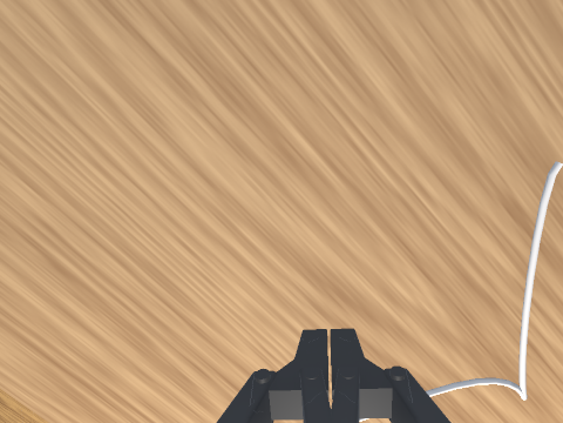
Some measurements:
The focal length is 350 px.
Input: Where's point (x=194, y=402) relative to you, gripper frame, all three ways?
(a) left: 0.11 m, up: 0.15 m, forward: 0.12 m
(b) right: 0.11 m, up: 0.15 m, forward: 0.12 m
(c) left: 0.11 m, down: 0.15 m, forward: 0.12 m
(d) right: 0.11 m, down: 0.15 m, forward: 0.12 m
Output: c
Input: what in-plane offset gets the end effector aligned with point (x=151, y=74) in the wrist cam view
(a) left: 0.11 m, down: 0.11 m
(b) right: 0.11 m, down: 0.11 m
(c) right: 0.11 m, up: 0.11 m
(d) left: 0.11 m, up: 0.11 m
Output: d
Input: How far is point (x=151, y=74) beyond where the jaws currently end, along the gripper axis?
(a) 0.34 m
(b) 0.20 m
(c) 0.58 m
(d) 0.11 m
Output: d
